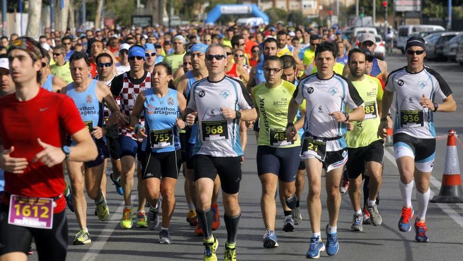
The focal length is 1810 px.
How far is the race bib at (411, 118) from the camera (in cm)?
1804.7
